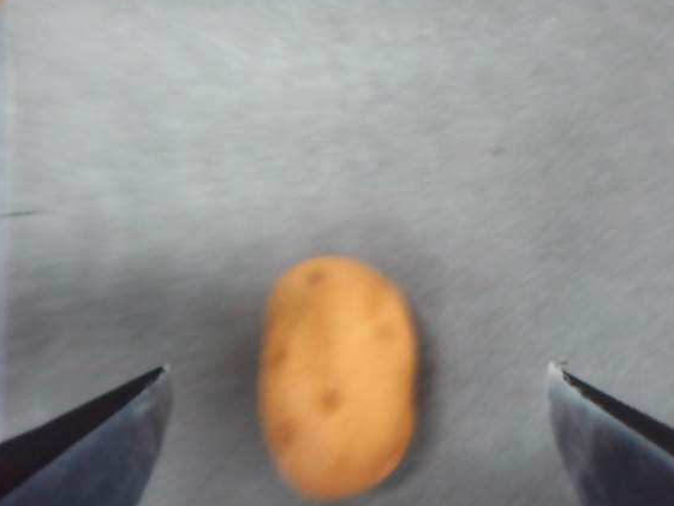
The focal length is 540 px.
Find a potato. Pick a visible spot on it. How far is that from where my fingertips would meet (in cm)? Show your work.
Where the fingertips would meet: pixel (368, 380), depth ≈ 13.4 cm
Potato: pixel (337, 385), depth ≈ 18.2 cm
Forward = object depth − fingertip depth = 18.2 − 13.4 = 4.8 cm
Right of the fingertips ≈ -1.1 cm
Down from the fingertips ≈ 1.1 cm
Total distance = √(forward² + right² + down²) = √(4.8² + (-1.1)² + 1.1²) = 5.0 cm
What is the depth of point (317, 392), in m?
0.182
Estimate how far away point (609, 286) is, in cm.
25.6
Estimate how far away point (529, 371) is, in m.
0.241
